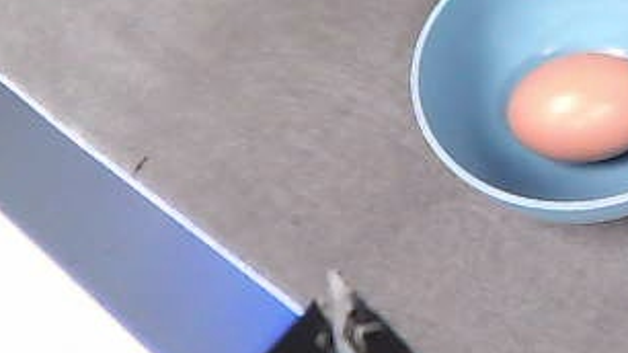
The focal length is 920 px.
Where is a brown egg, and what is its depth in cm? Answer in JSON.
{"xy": [585, 107], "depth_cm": 35.5}
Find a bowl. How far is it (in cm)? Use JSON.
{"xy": [468, 95], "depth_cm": 38.5}
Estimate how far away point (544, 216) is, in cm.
33.1
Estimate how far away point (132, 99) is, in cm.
46.8
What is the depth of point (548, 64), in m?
0.373
